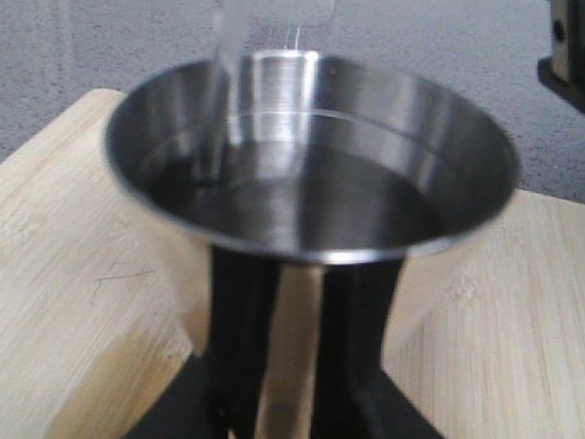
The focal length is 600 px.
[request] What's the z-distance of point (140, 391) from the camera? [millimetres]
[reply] 172 mm
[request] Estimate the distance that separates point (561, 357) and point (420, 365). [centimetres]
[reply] 5.2 cm
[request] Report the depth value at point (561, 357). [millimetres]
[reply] 211 mm
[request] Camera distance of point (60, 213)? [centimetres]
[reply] 22.8 cm
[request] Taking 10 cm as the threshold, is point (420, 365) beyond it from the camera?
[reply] Yep
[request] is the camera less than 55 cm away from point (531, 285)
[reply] Yep
